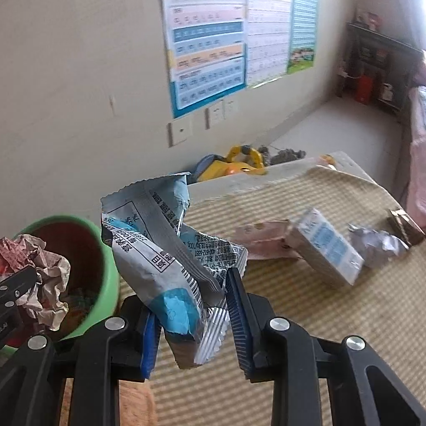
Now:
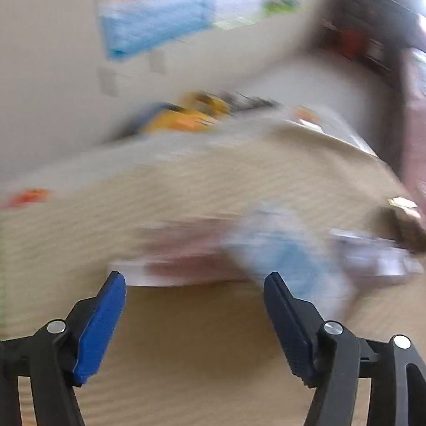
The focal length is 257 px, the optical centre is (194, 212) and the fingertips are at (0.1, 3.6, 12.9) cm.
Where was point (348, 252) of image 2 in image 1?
[361, 238]
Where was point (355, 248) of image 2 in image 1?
[366, 236]
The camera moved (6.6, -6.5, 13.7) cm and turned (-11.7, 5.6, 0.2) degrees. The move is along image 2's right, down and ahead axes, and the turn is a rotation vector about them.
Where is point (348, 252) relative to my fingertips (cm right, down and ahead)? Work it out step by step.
Same point in image 1: (361, 238)
Lens distortion: significant, but it mostly cancels in the depth
Without the rotation = (361, 238) rotated by (11.7, -5.6, -0.2) degrees = (327, 185)
Disparity in y = 185 - 252 = -67 px
Pixels from centre = 185 - 212 = -27 px
Depth = (focal length * move down - pixels from centre * move ahead) / disparity = (257 * (-6.5) - (-27) * 13.7) / (-67) = (-1670.5 - (-369.9)) / (-67) = -1300.6 / (-67) = 19.4 cm
Right of the camera ~ 13.5 cm
Down from the camera ~ 3.4 cm
From the fingertips = (right, down, depth) - fingertips = (13.5, 3.4, 19.4) - (0.1, 3.6, 12.9) = (13.4, -0.2, 6.5) cm
Would the fingertips close on that exact spot? no
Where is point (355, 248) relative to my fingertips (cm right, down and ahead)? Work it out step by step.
Same point in image 1: (366, 236)
Lens distortion: significant, but it mostly cancels in the depth
Without the rotation = (366, 236) rotated by (11.7, -5.6, -0.2) degrees = (332, 183)
Disparity in y = 183 - 248 = -65 px
Pixels from centre = 183 - 212 = -29 px
Depth = (focal length * move down - pixels from centre * move ahead) / disparity = (257 * (-6.5) - (-29) * 13.7) / (-65) = (-1670.5 - (-397.3)) / (-65) = -1273.2 / (-65) = 19.6 cm
Right of the camera ~ 14.5 cm
Down from the camera ~ 3.2 cm
From the fingertips = (right, down, depth) - fingertips = (14.5, 3.2, 19.6) - (0.1, 3.6, 12.9) = (14.4, -0.4, 6.7) cm
Would the fingertips close on that exact spot? no
